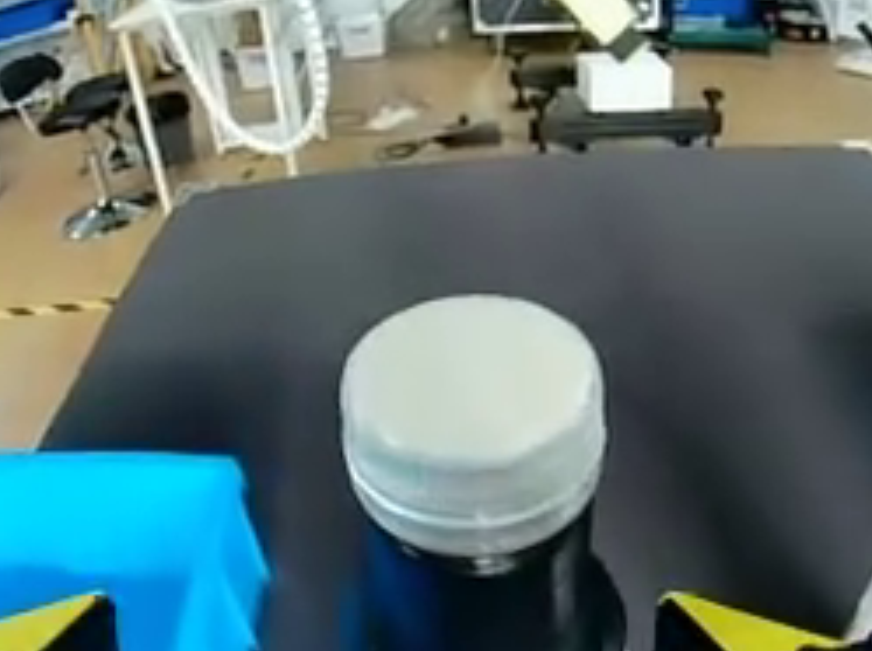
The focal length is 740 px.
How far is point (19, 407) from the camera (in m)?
1.681
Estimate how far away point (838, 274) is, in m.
0.464
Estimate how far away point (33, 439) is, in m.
1.581
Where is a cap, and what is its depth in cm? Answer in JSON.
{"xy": [471, 390], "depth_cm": 10.6}
